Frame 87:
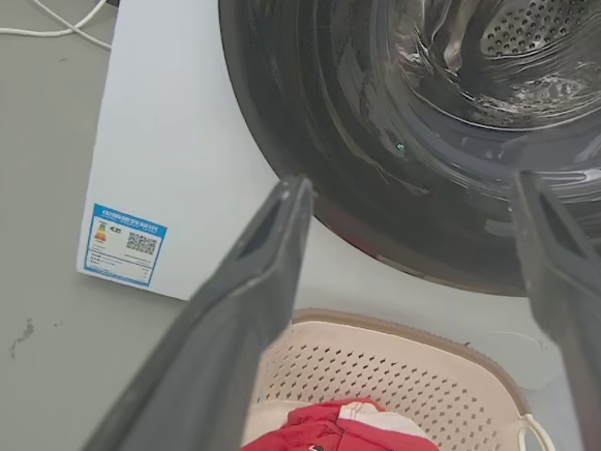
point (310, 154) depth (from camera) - 424 mm
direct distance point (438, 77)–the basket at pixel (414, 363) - 328 mm
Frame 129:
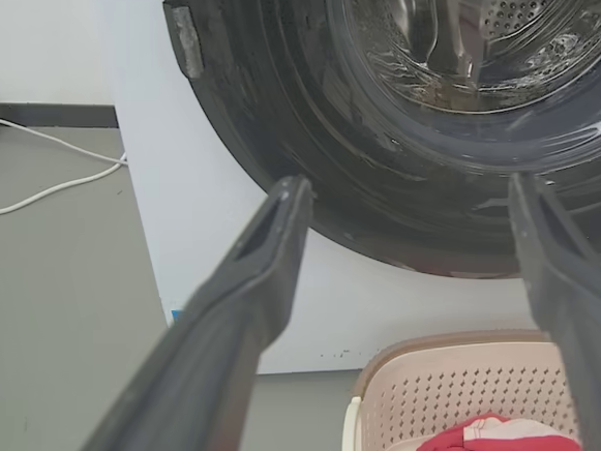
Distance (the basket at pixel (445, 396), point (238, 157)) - 352 mm
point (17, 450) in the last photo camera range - 657 mm
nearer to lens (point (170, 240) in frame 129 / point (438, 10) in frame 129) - point (438, 10) in frame 129
